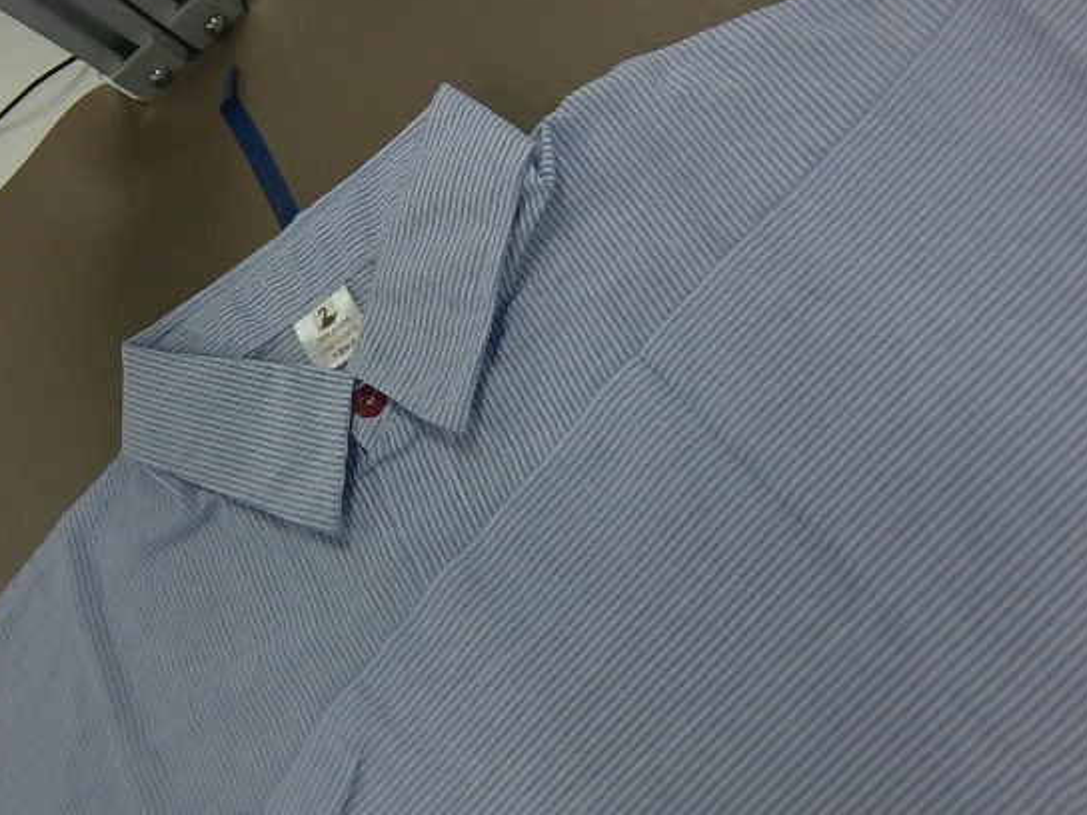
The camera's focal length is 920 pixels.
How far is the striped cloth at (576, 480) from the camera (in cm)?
31.0
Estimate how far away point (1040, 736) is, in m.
0.214
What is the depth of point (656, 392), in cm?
27.3
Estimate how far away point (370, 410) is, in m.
0.315
